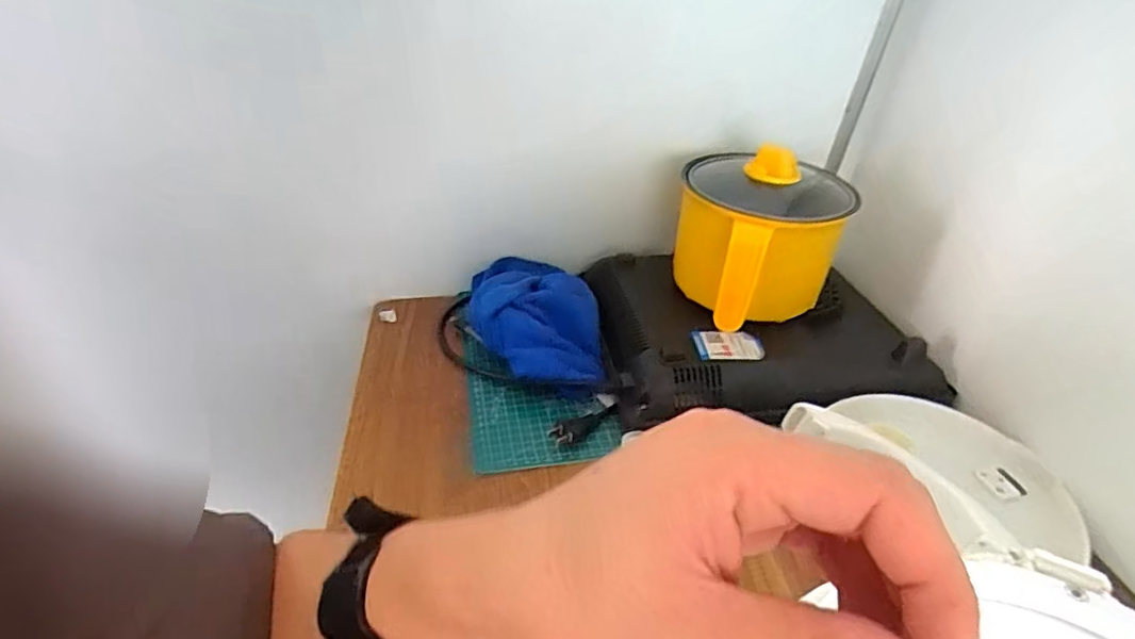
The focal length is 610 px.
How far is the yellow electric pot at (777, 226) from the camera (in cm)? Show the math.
Endpoints: (766, 143), (766, 321)
True size ≈ 17.7 cm
Size in the image = 321 − 143 = 178 px
Depth = focal length × true size ÷ size in the image = 610 × 17.7 ÷ 178 = 60.7 cm
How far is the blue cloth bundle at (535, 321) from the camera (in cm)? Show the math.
Endpoints: (465, 321), (599, 321)
True size ≈ 14.5 cm
Size in the image = 599 − 465 = 134 px
Depth = focal length × true size ÷ size in the image = 610 × 14.5 ÷ 134 = 66.0 cm
